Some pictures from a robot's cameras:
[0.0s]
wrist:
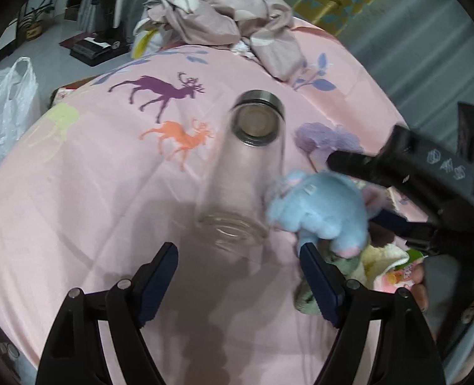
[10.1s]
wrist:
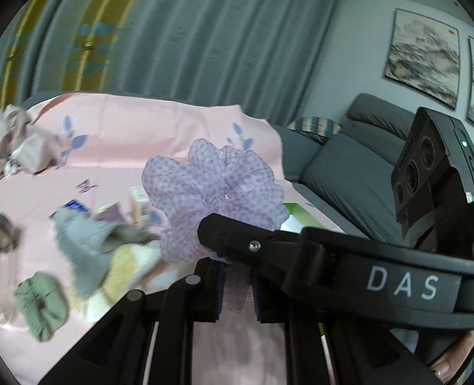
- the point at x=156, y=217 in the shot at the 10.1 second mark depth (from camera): 35.2 centimetres
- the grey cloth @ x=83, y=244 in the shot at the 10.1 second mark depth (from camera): 17.4 centimetres
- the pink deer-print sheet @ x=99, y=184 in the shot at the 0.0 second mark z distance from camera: 12.0 centimetres
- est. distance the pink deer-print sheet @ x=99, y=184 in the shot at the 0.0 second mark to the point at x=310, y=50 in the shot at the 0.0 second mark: 54.4 centimetres
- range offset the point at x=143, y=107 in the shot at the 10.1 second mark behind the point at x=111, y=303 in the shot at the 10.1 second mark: 34.1 centimetres
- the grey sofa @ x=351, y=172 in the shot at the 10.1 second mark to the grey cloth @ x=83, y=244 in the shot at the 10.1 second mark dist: 92.1 centimetres
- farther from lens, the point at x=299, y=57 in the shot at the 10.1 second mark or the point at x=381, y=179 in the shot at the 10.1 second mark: the point at x=299, y=57 in the shot at the 10.1 second mark
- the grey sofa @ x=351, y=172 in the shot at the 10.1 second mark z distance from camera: 75.5 centimetres
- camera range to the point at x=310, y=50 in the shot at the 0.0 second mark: 38.2 centimetres
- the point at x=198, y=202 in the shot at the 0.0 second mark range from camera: 16.4 centimetres
